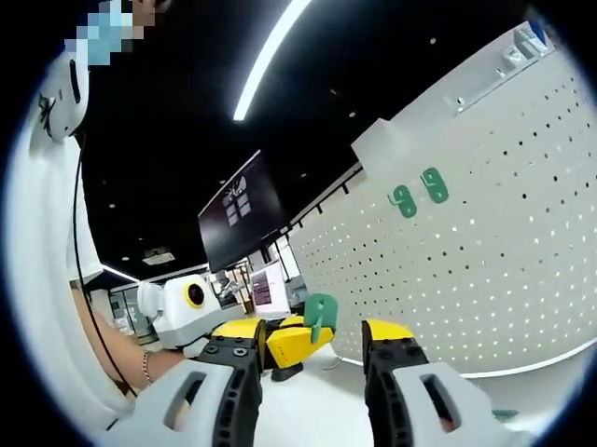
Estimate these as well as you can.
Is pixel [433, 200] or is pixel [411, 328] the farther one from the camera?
pixel [411, 328]
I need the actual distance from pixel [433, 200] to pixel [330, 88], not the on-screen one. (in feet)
~8 feet
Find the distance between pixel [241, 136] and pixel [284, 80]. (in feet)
~3 feet
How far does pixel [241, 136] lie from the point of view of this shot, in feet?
~8 feet
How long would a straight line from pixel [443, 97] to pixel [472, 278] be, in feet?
~9 feet
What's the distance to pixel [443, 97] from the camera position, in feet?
~6 feet
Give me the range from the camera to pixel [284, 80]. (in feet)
~6 feet
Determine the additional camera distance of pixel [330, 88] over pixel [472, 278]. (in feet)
~6 feet
